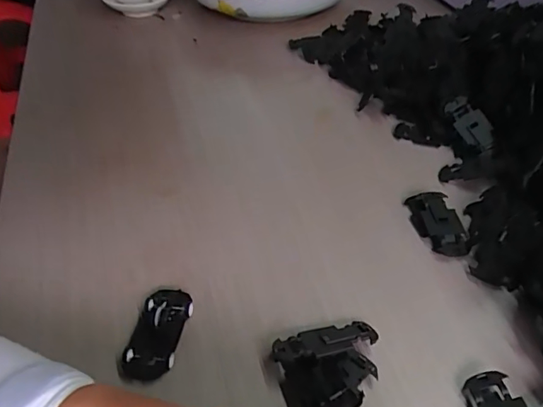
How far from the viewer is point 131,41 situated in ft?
2.349

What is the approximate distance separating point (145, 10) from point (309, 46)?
232 millimetres

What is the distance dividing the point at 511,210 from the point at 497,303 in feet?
0.246

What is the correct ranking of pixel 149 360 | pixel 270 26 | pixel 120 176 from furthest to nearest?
pixel 270 26
pixel 120 176
pixel 149 360

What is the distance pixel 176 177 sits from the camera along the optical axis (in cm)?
46.7

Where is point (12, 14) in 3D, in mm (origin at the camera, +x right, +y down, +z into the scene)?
(-716, -524, 1428)

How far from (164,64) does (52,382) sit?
55.6cm

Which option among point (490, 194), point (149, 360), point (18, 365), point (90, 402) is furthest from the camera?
point (490, 194)

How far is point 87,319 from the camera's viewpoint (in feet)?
1.114

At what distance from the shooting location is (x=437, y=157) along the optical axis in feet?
1.494

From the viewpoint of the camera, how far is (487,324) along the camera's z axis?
32.5cm

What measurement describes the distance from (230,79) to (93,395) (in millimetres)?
519

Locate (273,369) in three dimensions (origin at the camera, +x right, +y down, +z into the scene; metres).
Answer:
(0.001, 0.103, 0.310)

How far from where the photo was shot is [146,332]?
32.1cm

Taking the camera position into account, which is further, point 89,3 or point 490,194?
point 89,3

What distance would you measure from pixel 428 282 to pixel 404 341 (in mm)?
55

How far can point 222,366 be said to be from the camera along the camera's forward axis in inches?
12.40

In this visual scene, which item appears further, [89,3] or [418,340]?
[89,3]

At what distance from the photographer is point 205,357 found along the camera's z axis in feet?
1.044

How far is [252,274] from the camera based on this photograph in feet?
1.185

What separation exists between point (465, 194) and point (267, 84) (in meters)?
0.303

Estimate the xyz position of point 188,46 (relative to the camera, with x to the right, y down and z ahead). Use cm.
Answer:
(-10.8, -20.7, 66.4)

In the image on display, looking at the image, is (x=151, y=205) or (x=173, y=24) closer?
(x=151, y=205)
